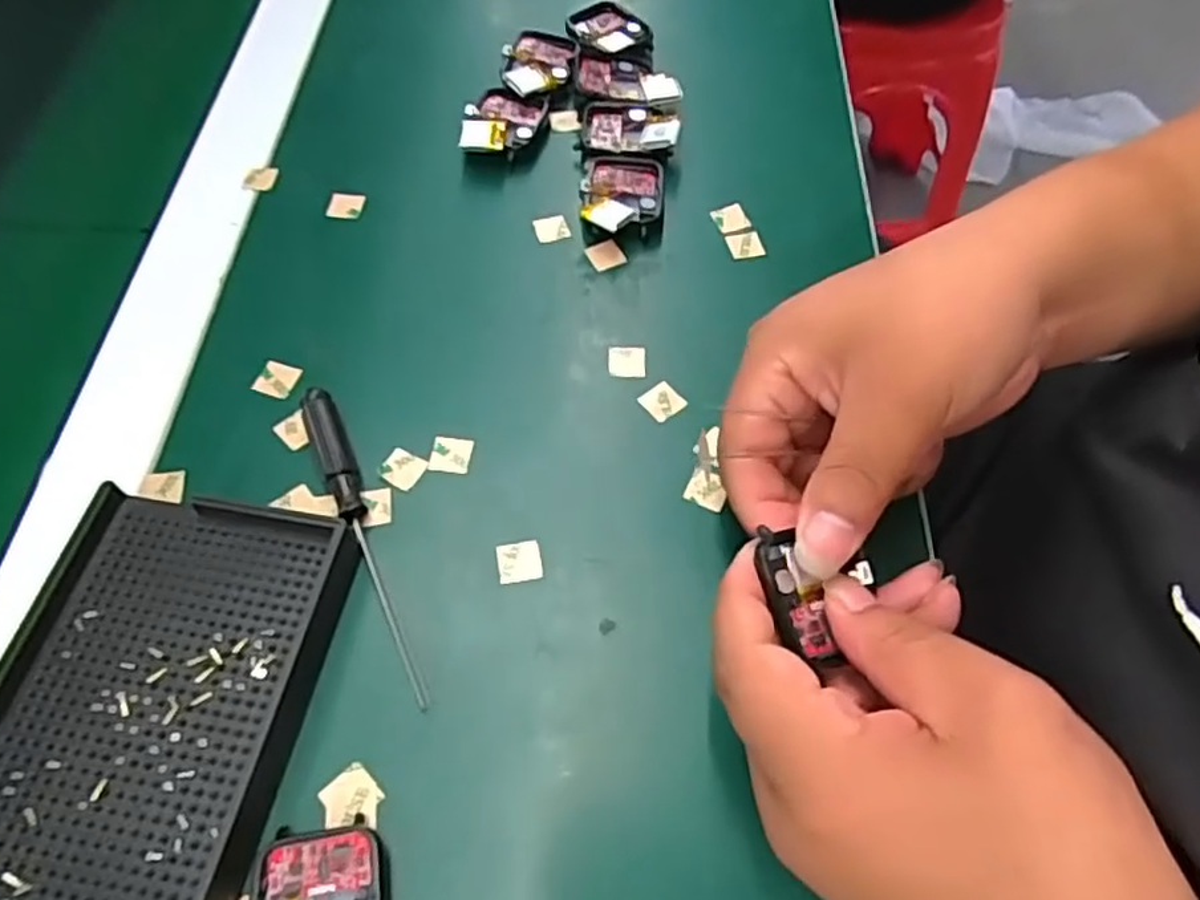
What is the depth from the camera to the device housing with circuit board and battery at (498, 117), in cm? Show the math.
Edge pixels: (462, 121), (547, 121)
Real size across the view ≈ 4.3 cm
Size in pixels = 547 − 462 = 85 px
Focal length ≈ 820 px
Depth = focal length × real size ÷ size in pixels = 820 × 4.3 ÷ 85 = 41.5 cm
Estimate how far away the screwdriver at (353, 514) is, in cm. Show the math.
Edge pixels: (311, 389), (426, 710)
Real size across the view ≈ 12.4 cm
Size in pixels = √((426 − 311)² + (710 − 389)²) = 341 px
Depth = focal length × real size ÷ size in pixels = 820 × 12.4 ÷ 341 = 29.8 cm
